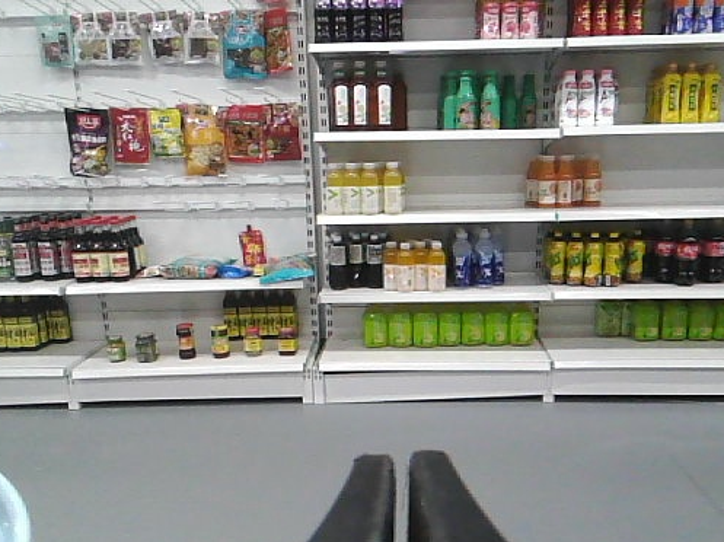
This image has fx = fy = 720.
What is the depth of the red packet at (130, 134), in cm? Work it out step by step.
Actual span ≈ 20.9 cm
Endpoints: (128, 108), (133, 163)
Span in the image = √((133 − 128)² + (163 − 108)²) = 55 px
Distance from the camera = focal length × actual span / span in the image = 720 × 20.9 / 55 = 273.6 cm
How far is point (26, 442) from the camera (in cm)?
248.3
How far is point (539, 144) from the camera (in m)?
2.823
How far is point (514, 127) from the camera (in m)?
2.740
